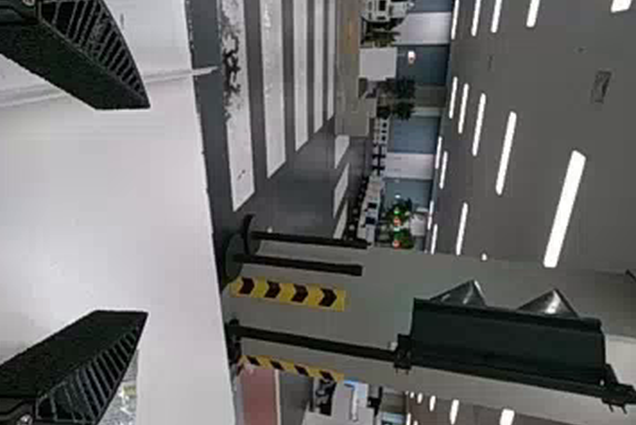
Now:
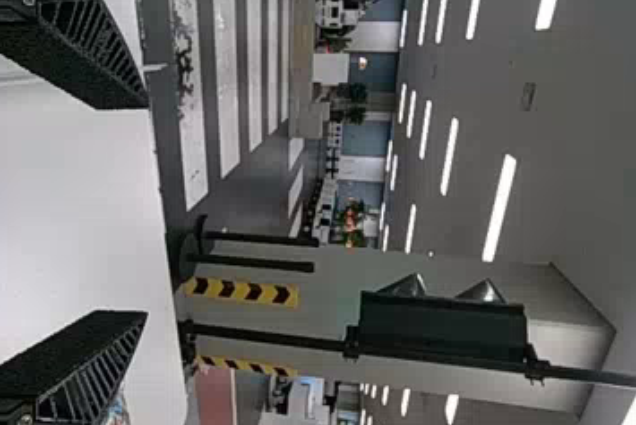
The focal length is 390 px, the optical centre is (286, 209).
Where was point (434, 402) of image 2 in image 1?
[487, 415]
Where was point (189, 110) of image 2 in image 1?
[235, 110]
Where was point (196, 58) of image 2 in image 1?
[242, 58]
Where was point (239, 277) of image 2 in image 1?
[285, 278]
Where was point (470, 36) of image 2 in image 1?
[531, 23]
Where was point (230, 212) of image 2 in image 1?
[276, 212]
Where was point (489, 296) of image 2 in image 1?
[558, 309]
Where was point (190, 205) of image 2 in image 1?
[237, 205]
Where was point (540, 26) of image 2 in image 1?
[616, 7]
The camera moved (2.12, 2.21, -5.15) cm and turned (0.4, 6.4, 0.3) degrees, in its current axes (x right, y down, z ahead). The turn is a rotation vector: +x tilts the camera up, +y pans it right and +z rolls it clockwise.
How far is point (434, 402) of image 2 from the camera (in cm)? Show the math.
Match in image 1: (487, 415)
Lens distortion: small
Without the rotation = (487, 415) rotated by (-0.4, -6.4, -0.3) degrees = (436, 407)
Disparity in y = 407 - 402 = 5 px, too small to triangulate
Estimated depth ≈ 574.1 cm
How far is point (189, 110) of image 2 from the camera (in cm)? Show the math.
Match in image 1: (235, 110)
Lens distortion: small
Without the rotation = (235, 110) rotated by (-0.4, -6.4, -0.3) degrees = (189, 111)
Disparity in y = 111 - 110 = 1 px, too small to triangulate
Estimated depth ≈ 255.2 cm
